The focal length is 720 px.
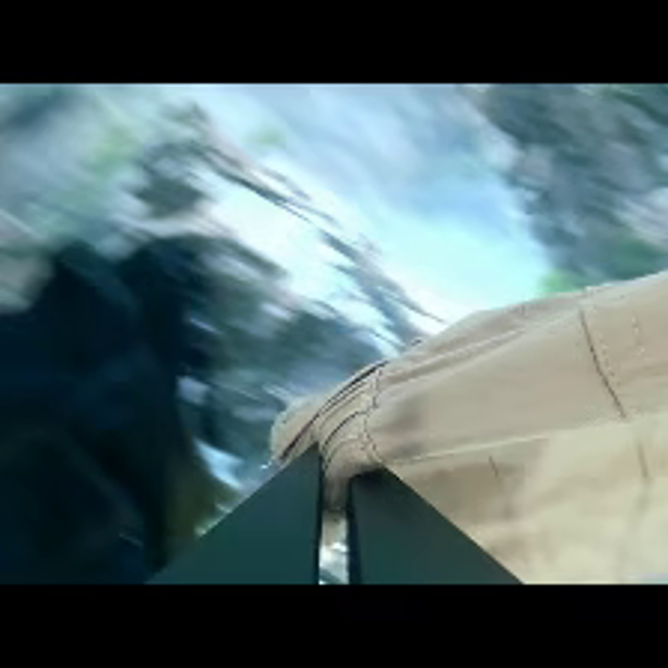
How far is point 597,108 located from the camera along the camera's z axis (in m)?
0.607

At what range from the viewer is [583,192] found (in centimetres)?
58.5

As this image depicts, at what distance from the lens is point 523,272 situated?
1.873 ft

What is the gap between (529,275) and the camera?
569 millimetres

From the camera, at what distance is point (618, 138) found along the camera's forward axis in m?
0.593

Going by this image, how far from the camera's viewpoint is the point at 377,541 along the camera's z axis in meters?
0.111

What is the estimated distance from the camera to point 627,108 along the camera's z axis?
1.967 feet
